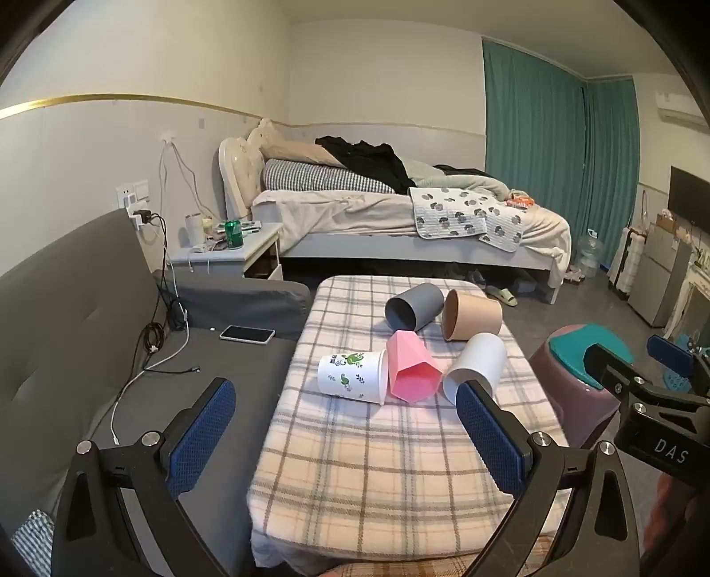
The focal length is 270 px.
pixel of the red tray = not in view
pixel of the tan cup = 473,315
plaid-covered table in view = yes
sensor-to-grey cup @ 415,306 distance (meters) = 0.44
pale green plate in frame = no
the surface at 469,137 depth value (meters) = 2.27
plain white cup position in the image = 477,371
